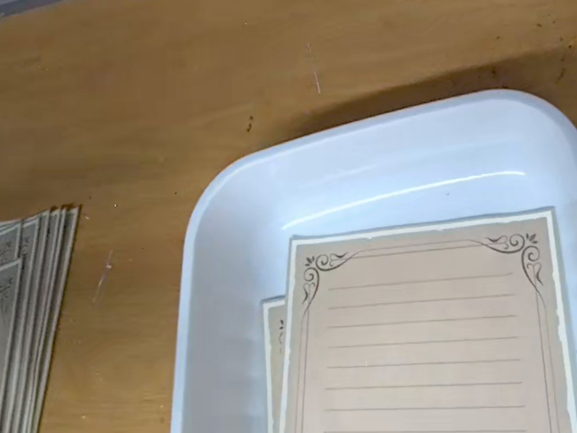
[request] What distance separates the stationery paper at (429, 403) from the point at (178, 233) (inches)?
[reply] 9.3 in
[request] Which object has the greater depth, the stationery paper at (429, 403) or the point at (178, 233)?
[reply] the point at (178, 233)
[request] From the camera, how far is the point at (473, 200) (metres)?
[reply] 0.350 m
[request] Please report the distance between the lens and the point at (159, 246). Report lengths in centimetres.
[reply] 47.1 cm
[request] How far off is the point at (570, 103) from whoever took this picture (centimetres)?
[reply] 34.2 cm
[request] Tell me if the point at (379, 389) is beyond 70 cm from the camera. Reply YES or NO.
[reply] NO
